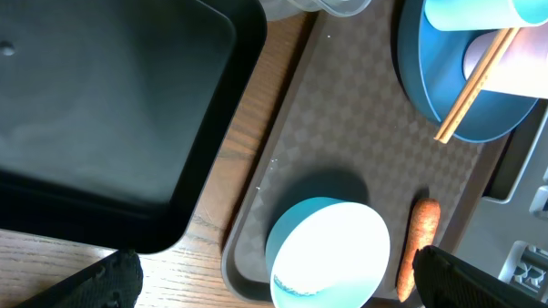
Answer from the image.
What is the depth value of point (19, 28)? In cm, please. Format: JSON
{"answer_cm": 17.8}
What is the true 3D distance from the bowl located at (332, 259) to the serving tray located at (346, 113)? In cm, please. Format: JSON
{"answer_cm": 14.6}
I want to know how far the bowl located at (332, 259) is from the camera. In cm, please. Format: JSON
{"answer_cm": 29.8}
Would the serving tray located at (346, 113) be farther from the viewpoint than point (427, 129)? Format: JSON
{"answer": false}
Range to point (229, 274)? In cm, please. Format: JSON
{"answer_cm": 26.1}
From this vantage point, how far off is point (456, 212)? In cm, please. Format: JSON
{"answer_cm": 37.6}
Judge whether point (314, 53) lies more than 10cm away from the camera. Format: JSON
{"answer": true}
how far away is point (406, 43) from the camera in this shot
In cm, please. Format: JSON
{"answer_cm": 25.9}
